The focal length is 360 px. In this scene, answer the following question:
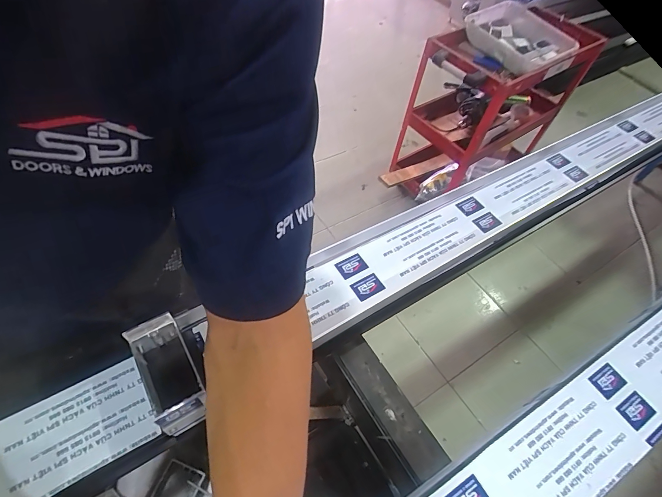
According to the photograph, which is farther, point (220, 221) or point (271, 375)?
point (271, 375)

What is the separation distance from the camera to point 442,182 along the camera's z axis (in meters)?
1.650

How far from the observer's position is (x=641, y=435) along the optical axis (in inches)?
17.11

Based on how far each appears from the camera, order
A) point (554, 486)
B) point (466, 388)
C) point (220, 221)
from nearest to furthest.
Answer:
point (220, 221), point (554, 486), point (466, 388)

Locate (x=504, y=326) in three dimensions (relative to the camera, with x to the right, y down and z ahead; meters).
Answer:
(0.693, 0.314, 1.458)

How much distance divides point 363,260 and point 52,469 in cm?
42.8

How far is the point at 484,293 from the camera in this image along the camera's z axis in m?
1.531

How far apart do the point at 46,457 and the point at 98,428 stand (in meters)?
0.050

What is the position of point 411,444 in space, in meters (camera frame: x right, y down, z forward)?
(0.100, 0.245, 0.451)

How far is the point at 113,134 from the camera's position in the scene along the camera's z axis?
7.78 inches

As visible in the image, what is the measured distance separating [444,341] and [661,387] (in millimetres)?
959

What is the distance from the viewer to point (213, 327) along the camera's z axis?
0.266 m

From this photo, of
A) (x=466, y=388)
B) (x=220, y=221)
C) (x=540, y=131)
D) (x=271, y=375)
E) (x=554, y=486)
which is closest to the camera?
(x=220, y=221)

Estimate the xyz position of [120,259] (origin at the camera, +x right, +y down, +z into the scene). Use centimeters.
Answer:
(-18.8, 1.0, 32.3)

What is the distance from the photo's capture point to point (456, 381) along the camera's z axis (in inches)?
51.57

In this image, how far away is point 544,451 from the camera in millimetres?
410

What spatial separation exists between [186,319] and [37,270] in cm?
20.1

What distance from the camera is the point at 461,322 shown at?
148.1 centimetres

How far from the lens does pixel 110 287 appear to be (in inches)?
14.44

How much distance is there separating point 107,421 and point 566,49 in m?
1.739

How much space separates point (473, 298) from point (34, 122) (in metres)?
1.586

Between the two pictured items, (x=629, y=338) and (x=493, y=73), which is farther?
(x=493, y=73)

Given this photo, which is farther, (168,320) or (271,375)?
(168,320)
